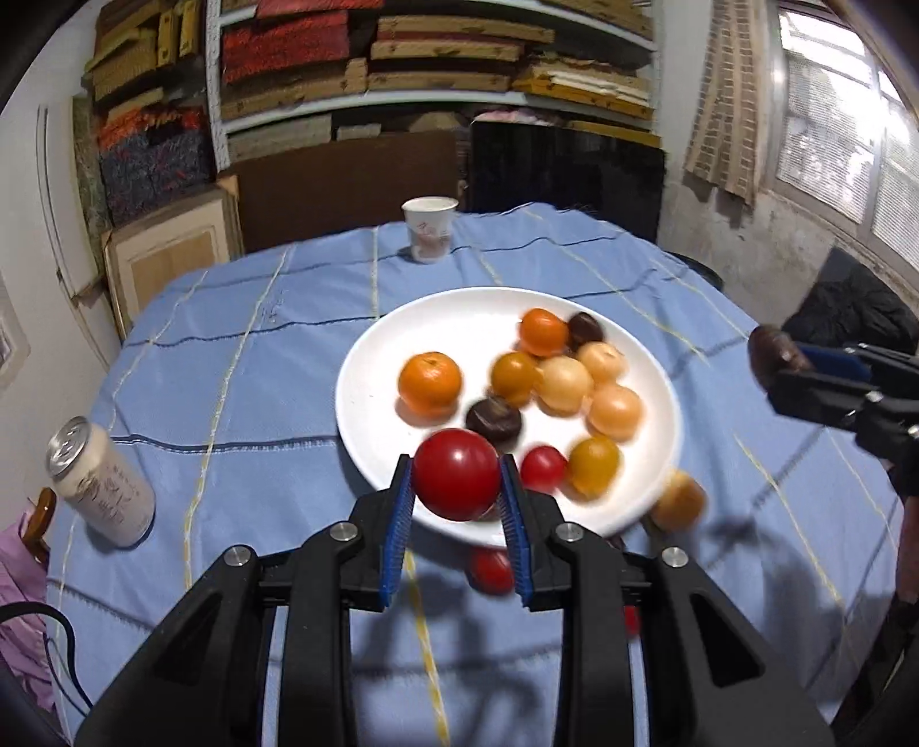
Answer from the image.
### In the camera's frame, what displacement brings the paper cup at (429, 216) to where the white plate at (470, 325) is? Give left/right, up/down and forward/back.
right by 1.9in, down by 6.4in, back by 3.6in

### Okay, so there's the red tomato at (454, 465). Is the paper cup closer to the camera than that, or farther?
farther

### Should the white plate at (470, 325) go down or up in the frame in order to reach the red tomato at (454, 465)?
down

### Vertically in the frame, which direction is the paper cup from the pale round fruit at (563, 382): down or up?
up

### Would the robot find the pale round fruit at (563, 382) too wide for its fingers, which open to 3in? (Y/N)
N

